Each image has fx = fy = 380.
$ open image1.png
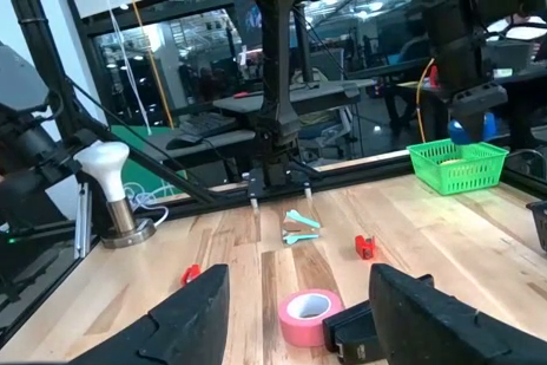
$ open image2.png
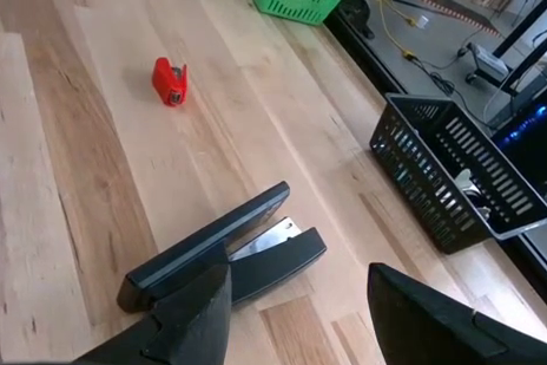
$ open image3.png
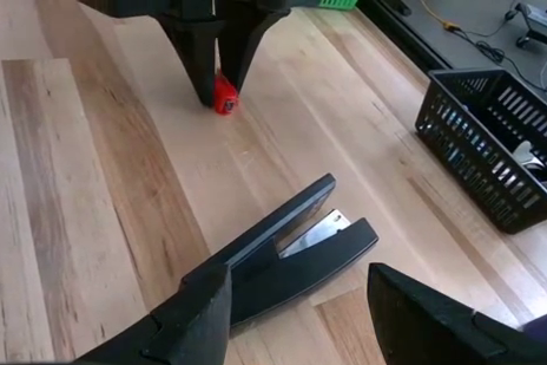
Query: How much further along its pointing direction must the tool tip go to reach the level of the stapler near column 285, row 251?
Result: 0.097 meters
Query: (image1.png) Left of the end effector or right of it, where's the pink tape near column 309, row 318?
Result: right
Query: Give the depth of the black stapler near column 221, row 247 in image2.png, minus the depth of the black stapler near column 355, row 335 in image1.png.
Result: -0.109 meters
